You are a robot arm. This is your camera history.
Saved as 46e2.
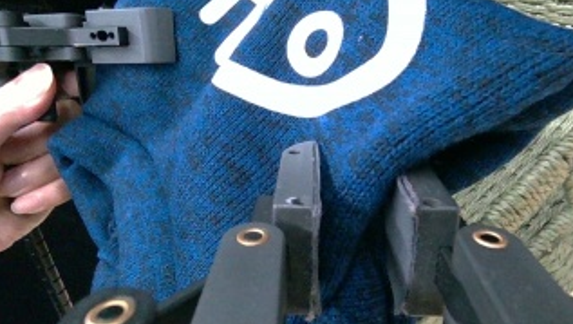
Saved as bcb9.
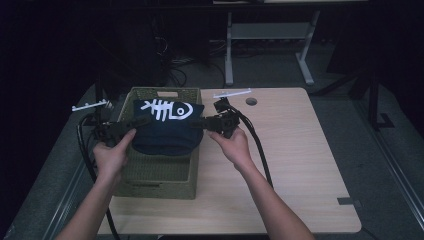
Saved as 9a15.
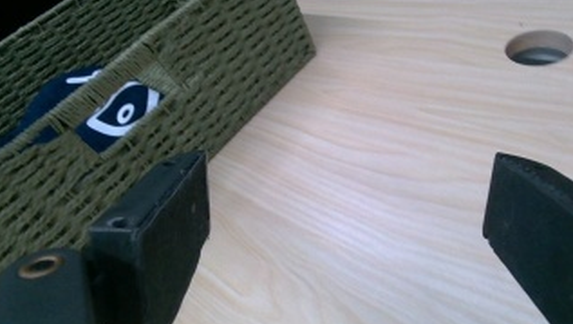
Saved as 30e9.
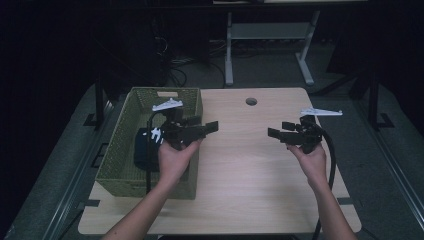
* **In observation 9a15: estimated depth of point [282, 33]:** 38.1 centimetres.
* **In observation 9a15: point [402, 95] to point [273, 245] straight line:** 16.5 centimetres.
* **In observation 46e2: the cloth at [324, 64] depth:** 11.8 centimetres.
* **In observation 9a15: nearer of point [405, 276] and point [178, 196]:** Point [178, 196].
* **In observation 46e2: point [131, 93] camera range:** 19.5 centimetres.
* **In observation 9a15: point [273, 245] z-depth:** 27.9 centimetres.
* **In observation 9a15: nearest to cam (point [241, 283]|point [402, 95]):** Point [241, 283].
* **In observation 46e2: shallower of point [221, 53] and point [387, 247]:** Point [387, 247].
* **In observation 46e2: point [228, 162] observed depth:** 12.3 centimetres.
